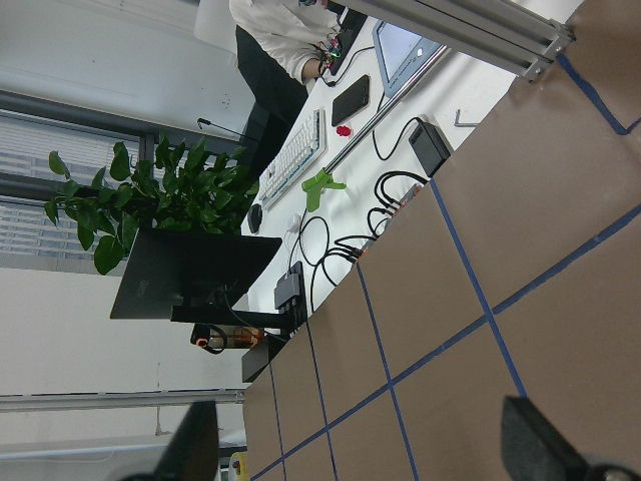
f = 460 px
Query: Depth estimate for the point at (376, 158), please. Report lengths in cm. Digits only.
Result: 99.3
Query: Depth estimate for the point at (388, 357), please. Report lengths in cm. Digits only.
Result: 77.0
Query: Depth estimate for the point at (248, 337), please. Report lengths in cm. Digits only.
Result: 139.0
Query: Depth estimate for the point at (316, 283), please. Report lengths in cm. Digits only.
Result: 115.6
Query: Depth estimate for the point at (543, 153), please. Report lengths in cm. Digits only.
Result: 54.5
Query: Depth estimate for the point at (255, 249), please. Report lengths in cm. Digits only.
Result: 105.7
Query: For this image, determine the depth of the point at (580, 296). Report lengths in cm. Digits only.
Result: 48.7
